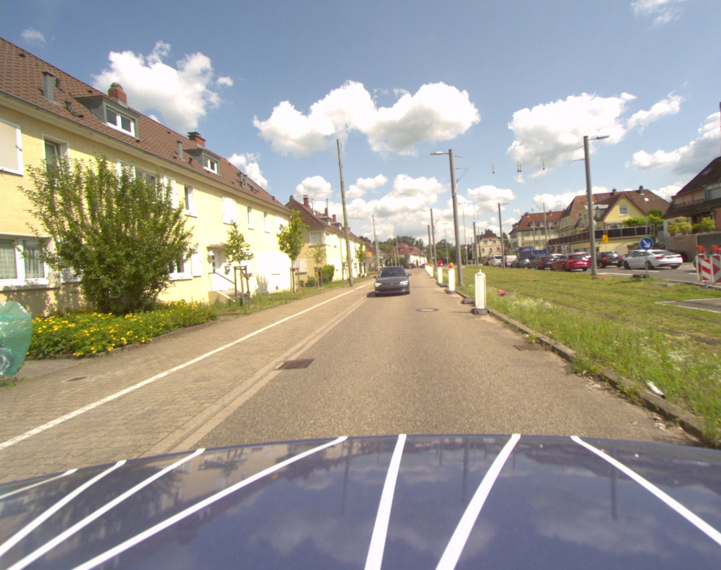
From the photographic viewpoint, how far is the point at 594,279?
17.3 m

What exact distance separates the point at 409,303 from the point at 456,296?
10.8 feet

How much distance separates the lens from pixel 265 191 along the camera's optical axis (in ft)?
90.3

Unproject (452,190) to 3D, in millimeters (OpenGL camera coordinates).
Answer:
(5738, 5791, -19785)

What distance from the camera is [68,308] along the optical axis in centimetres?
1114

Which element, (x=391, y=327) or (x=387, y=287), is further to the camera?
(x=387, y=287)

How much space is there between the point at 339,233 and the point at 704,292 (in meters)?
36.9

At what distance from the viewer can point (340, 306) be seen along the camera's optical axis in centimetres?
1431

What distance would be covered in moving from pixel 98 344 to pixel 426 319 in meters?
7.45

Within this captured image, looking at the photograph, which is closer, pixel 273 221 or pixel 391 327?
pixel 391 327

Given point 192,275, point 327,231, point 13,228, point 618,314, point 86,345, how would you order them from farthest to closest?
1. point 327,231
2. point 192,275
3. point 13,228
4. point 618,314
5. point 86,345

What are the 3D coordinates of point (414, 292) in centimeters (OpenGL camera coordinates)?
(321, -38, -1886)

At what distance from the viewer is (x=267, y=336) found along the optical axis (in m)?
8.90

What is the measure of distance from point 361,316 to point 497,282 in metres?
15.6

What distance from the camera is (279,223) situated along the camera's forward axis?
25.9 m

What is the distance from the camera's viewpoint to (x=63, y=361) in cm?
753

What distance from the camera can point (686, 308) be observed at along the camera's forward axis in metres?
8.52

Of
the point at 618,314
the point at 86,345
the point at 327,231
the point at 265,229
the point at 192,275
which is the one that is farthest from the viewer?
the point at 327,231

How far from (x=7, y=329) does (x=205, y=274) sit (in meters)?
10.8

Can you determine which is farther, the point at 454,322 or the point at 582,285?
the point at 582,285

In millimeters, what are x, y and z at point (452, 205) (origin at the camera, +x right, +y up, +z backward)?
(5830, 4954, -20085)

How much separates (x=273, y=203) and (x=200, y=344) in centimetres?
1861

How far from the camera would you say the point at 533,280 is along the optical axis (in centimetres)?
2159
